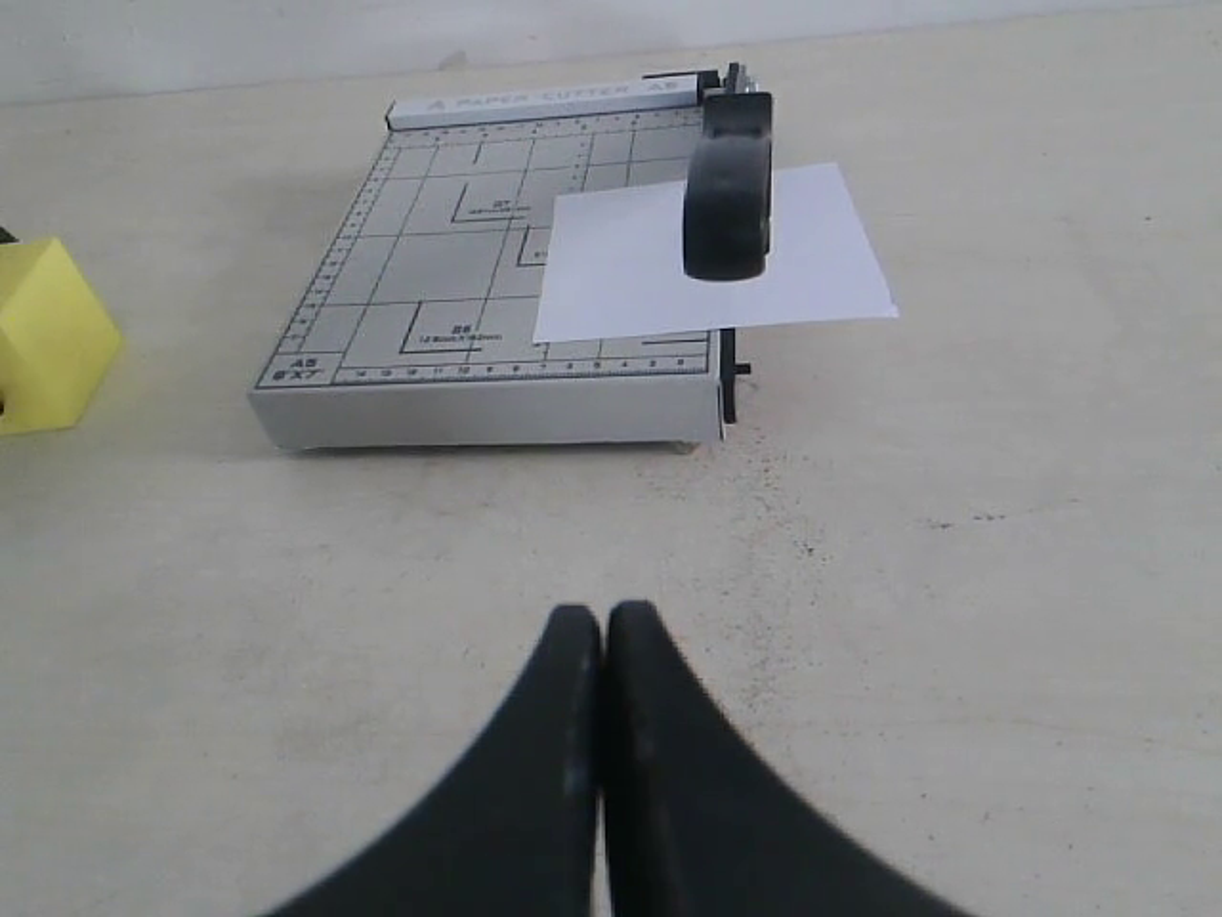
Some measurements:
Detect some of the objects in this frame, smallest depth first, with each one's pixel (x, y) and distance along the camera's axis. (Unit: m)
1. gray paper cutter: [415, 325], 0.371 m
2. white paper sheet: [613, 270], 0.380 m
3. yellow block: [58, 339], 0.409 m

